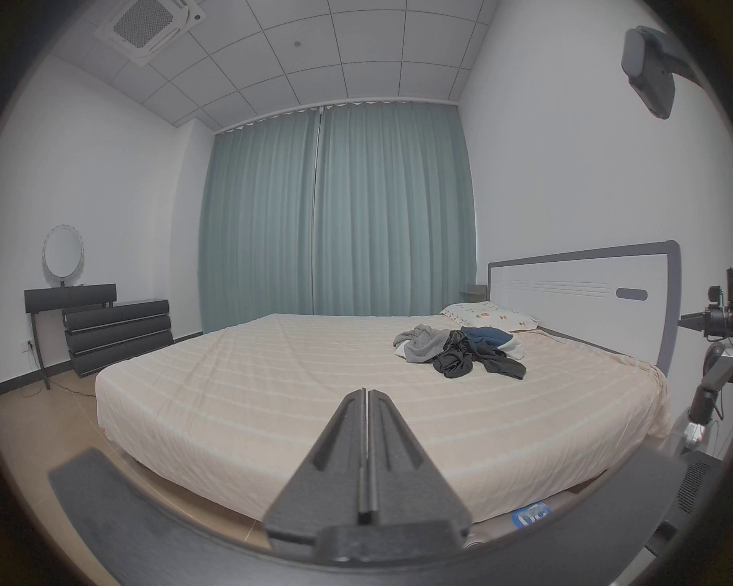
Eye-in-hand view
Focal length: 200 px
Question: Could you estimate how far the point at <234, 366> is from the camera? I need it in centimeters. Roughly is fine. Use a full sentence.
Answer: Measured from the camera, the point at <234, 366> is 61 centimeters away.

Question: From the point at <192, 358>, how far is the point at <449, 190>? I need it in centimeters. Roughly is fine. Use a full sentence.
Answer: The 3D distance between the point at <192, 358> and the point at <449, 190> comes to 241 centimeters.

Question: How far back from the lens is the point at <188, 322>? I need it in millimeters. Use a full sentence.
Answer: From where the picture was taken, the point at <188, 322> is about 1945 millimeters away.

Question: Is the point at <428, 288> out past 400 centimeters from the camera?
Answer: No.

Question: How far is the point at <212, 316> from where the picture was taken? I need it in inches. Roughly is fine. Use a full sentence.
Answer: The camera is separated from the point at <212, 316> by 83 inches.

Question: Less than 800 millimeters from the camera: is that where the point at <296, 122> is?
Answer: No.

